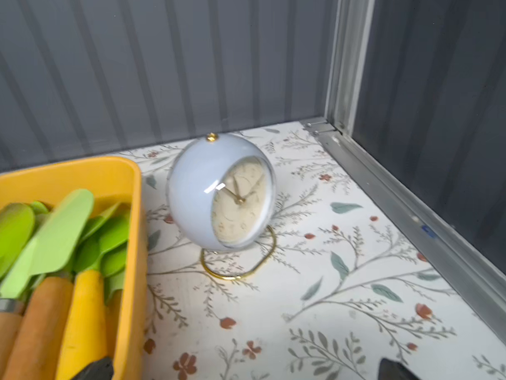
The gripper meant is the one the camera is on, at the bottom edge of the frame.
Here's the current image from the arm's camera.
Q1. How far forward until the jaws are level with the yellow box at (129, 274) in cm?
A1. 7.1

Q2. The gripper must shift which way to line up with the yellow box at (129, 274), left or right?
A2. left

